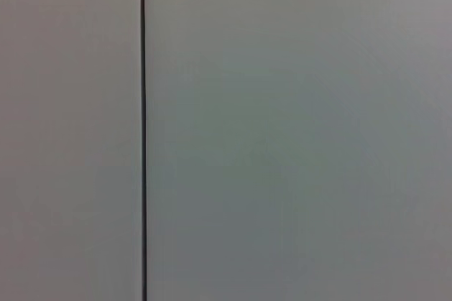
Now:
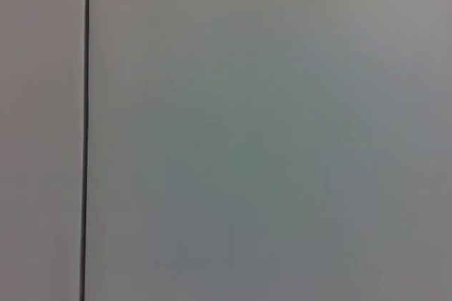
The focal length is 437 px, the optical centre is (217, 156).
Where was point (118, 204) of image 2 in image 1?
[176, 197]
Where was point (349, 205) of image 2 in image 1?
[411, 197]
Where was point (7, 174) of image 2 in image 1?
[72, 168]
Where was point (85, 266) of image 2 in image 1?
[147, 257]
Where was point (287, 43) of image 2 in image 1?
[343, 33]
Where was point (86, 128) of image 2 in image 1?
[144, 123]
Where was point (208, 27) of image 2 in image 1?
[261, 20]
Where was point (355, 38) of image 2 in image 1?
[414, 25]
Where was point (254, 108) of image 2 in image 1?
[309, 100]
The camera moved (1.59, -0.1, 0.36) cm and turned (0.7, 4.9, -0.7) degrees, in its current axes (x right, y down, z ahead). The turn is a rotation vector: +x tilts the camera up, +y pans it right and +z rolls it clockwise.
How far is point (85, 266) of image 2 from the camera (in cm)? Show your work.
In image 1: (147, 257)
Lens distortion: small
Without the rotation = (147, 257) rotated by (-0.7, -4.9, 0.7) degrees = (106, 263)
Disparity in x = 106 - 85 = 21 px
Pixels from centre = 106 - 217 = -111 px
Depth = (focal length · move right - pixels from centre · move ahead) / disparity = (437 · 1.59 - (-111) · 0.36) / 21 = (694.83 - (-39.96)) / 21 = 734.79 / 21 = 35.0 cm
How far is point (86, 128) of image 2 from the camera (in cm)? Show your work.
In image 1: (144, 123)
Lens distortion: small
Without the rotation = (144, 123) rotated by (-0.7, -4.9, 0.7) degrees = (105, 127)
Disparity in x = 105 - 86 = 19 px
Pixels from centre = 105 - 217 = -112 px
Depth = (focal length · move right - pixels from centre · move ahead) / disparity = (437 · 1.59 - (-112) · 0.36) / 19 = (694.83 - (-40.32)) / 19 = 735.15 / 19 = 38.7 cm
